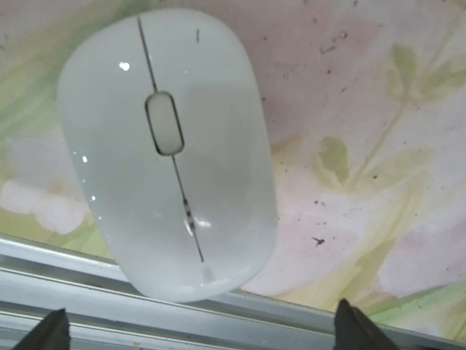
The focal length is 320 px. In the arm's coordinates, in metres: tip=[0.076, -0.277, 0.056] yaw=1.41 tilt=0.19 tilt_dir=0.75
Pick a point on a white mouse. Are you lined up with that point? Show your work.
White mouse: at (161, 114)
Where the gripper would land: (197, 280)
Gap right in the picture ~ -0.007 m
Gap up in the picture ~ 0.055 m
Picture right, in the arm's axes = (cos(yaw), sin(yaw)) = (cos(1.41), sin(1.41)) = (0.160, 0.987)
Picture up, in the arm's axes = (-sin(yaw), cos(yaw)) = (-0.987, 0.160)
Move = gap right * picture right + gap up * picture up = -0.007 * (0.160, 0.987) + 0.055 * (-0.987, 0.160) = (-0.055, 0.002) m
Goal = tip + move = (0.076, -0.277) + (-0.055, 0.002) = (0.021, -0.275) m
Length of the move = sqrt((-0.055)**2 + 0.002**2) = 0.055 m
Lined up (within 0.02 m)? 0.055 >= 0.02, so no
